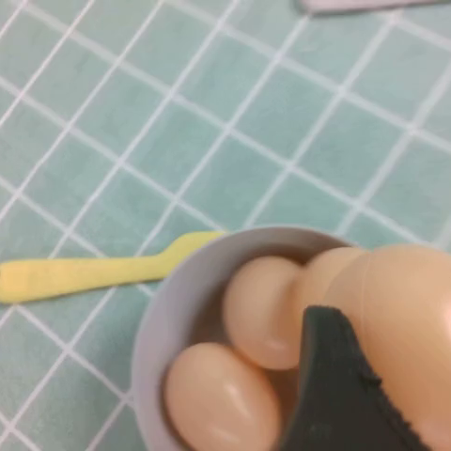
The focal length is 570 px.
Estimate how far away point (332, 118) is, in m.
0.30
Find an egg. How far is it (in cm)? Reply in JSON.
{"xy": [222, 406], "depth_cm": 23.2}
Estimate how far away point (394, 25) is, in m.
0.30
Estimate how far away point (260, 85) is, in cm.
31.5
